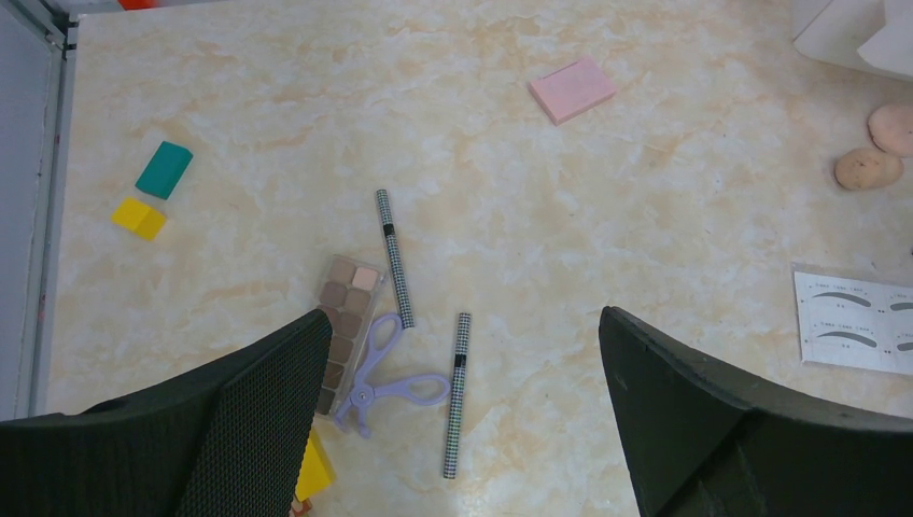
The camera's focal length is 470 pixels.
If the gripper stays where it is, which is farther from its fingertips, the lilac curler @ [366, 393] or the yellow block @ [135, 215]?
The yellow block
Tell me which is farther from the gripper's fingertips, the palette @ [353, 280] or the teal block @ [166, 167].
The teal block
